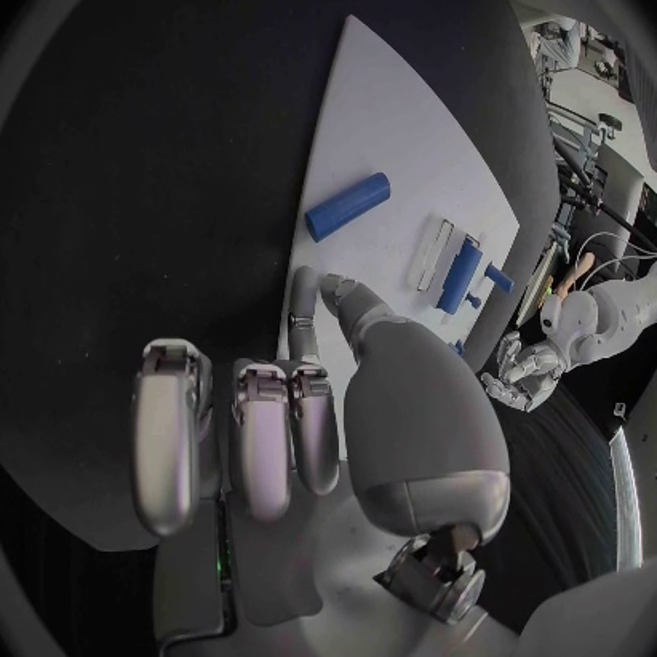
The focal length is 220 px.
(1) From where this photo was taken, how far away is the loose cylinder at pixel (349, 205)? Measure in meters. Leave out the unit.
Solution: 0.110
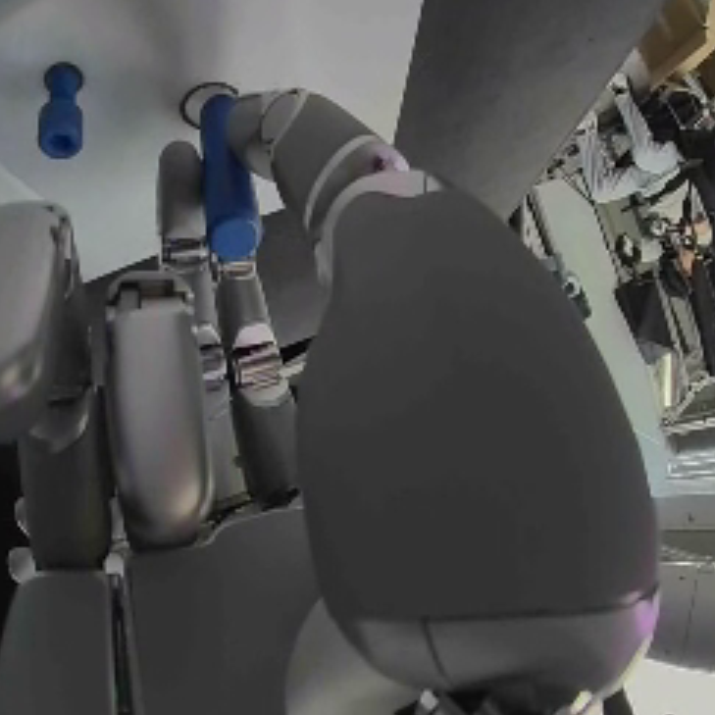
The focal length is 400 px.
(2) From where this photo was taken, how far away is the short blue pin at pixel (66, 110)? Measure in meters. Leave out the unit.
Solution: 0.078
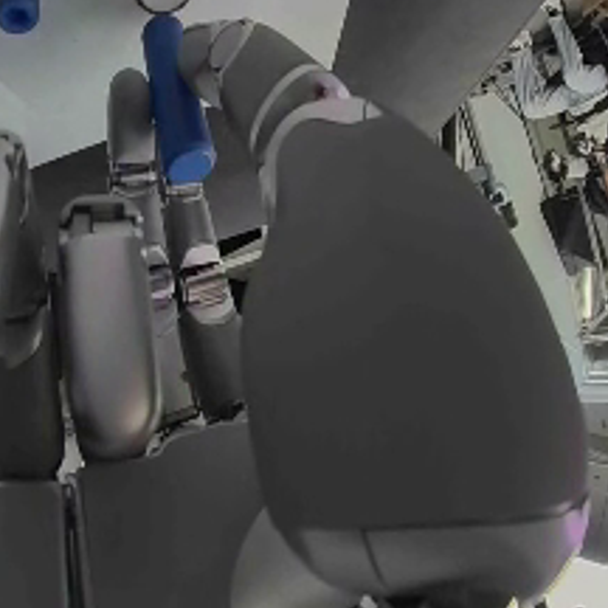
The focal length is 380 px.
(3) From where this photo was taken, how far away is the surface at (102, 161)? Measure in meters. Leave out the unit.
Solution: 0.235
